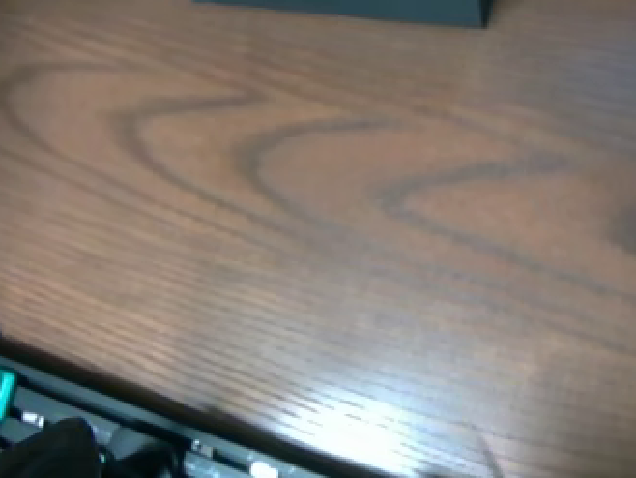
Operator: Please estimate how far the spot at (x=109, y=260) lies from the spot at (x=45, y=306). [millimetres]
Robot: 56 mm
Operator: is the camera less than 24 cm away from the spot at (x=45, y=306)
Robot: no
